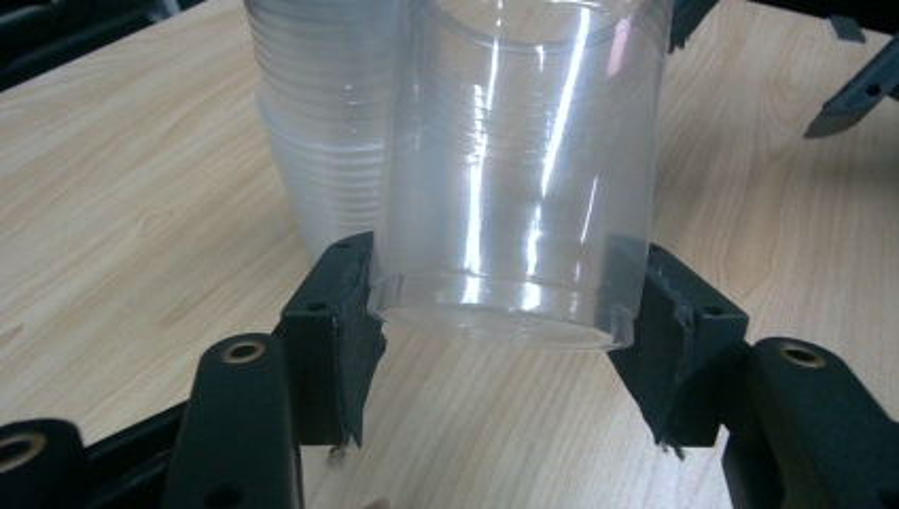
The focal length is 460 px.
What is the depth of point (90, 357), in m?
0.200
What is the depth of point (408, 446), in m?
0.180
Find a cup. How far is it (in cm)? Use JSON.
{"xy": [516, 206], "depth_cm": 7.8}
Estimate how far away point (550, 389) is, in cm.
19.6
